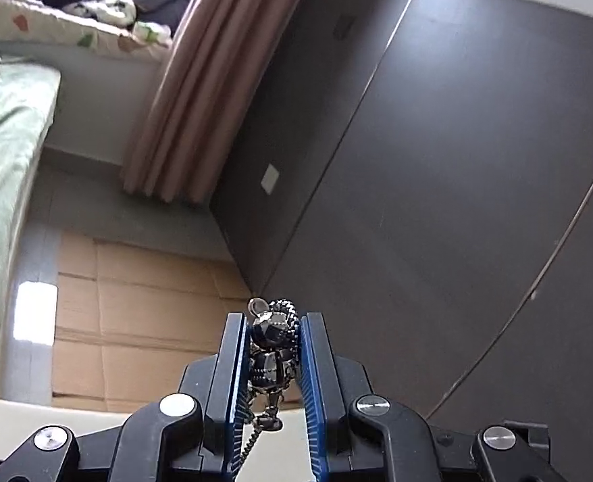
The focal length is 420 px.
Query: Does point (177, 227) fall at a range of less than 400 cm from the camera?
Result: Yes
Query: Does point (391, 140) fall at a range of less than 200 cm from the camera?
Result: Yes
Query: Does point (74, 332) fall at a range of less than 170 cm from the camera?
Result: Yes
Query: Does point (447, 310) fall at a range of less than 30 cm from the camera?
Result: No
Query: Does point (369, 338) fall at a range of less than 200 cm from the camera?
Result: Yes
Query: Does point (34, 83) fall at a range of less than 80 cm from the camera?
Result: No
